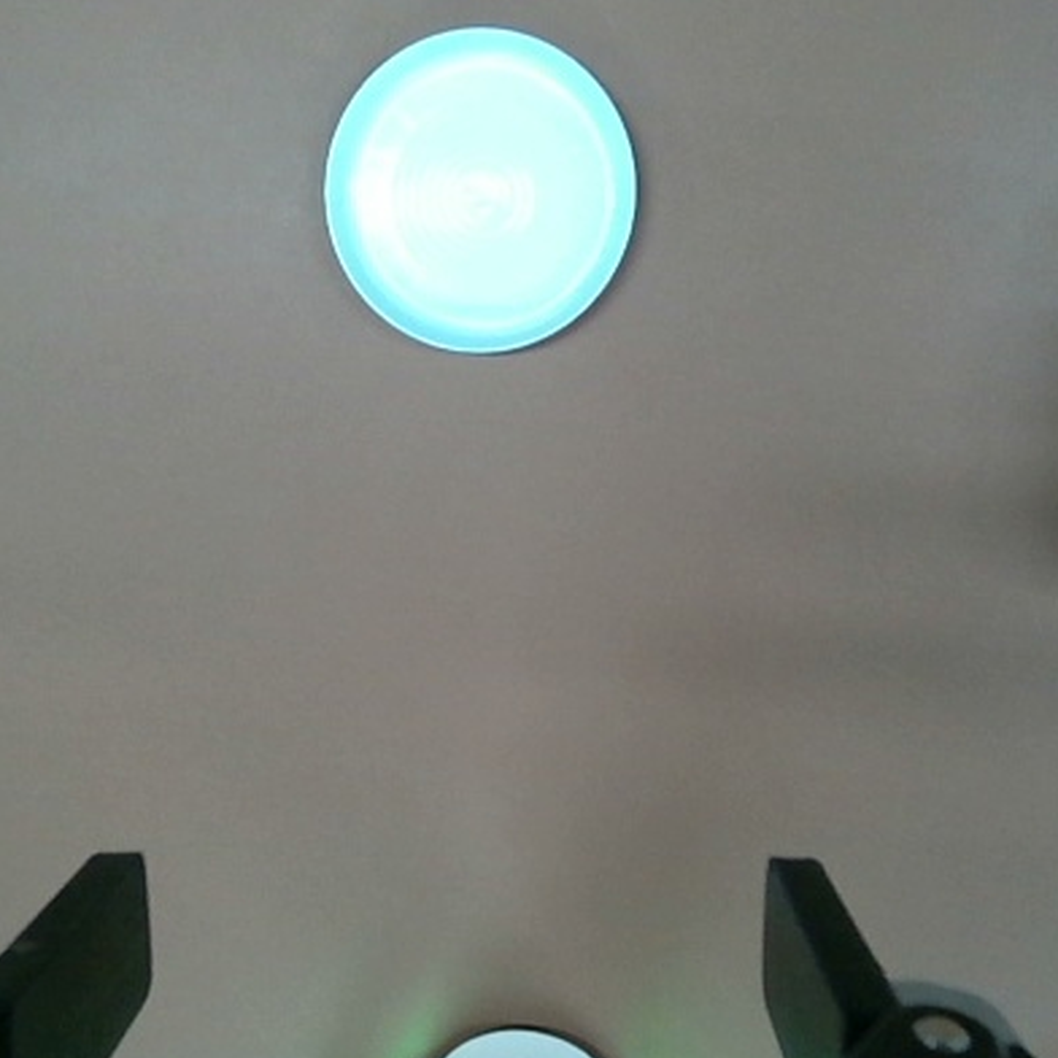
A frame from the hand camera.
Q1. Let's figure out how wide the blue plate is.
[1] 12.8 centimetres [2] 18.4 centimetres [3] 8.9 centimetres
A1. [2] 18.4 centimetres

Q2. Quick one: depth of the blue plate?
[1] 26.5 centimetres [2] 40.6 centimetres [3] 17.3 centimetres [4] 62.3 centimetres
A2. [4] 62.3 centimetres

